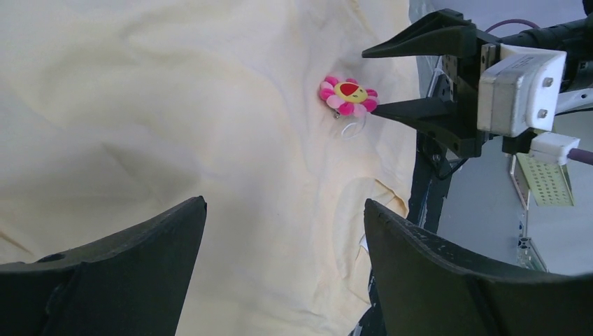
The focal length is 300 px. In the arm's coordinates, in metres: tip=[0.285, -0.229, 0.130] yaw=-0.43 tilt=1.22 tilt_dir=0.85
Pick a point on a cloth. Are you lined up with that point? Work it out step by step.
Cloth: at (163, 108)
Spot straight below the gripper: (197, 217)
Gap right in the picture ≈ -0.036 m
Gap up in the picture ≈ 0.080 m
Picture right, in the arm's axes = (cos(yaw), sin(yaw)) = (cos(-0.43), sin(-0.43)) = (0.909, -0.417)
Picture up, in the arm's axes = (-sin(yaw), cos(yaw)) = (0.417, 0.909)
Move = gap right * picture right + gap up * picture up = -0.036 * (0.909, -0.417) + 0.080 * (0.417, 0.909) = (0.001, 0.088) m
Target = tip + move = (0.285, -0.229) + (0.001, 0.088) = (0.286, -0.141) m
Length of the move = sqrt(0.001^2 + 0.088^2) = 0.088 m
Lined up (within 0.02 m)? 0.088 >= 0.02, so no
